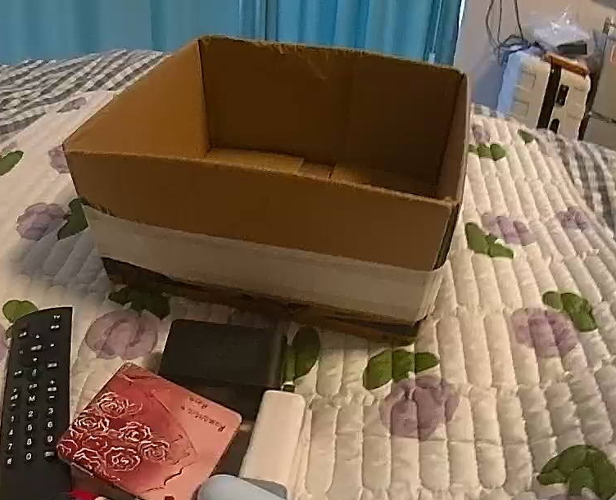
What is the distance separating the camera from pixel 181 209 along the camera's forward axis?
0.262m

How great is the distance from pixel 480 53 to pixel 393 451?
6.879 ft

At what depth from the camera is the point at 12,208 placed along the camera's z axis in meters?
0.364

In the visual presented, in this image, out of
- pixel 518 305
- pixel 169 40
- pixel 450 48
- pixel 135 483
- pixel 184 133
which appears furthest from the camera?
pixel 450 48

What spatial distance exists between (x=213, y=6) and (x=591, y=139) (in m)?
1.520

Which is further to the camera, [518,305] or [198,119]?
[198,119]

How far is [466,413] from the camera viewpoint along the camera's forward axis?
25.0 cm

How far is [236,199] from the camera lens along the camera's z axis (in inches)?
9.81

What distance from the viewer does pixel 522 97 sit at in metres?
1.603

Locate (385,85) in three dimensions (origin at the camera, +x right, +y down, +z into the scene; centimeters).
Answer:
(6.0, -13.1, 38.2)

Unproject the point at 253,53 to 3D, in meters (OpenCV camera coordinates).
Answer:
(-0.043, -0.162, 0.389)

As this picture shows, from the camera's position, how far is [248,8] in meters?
2.140

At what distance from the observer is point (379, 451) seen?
0.791 ft

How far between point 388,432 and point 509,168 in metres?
0.318

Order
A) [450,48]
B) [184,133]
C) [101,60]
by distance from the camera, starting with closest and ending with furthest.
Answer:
[184,133]
[101,60]
[450,48]

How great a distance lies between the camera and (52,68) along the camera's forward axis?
65.4 centimetres

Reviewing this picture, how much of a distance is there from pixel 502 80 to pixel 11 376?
7.067 feet

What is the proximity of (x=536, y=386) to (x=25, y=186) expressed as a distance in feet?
1.361

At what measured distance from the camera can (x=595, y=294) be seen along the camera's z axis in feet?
0.993

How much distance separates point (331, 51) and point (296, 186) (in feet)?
0.628

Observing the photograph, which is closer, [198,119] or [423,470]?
[423,470]

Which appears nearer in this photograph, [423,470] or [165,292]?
[423,470]

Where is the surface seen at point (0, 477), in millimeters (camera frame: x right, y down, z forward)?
(-152, 103, 195)
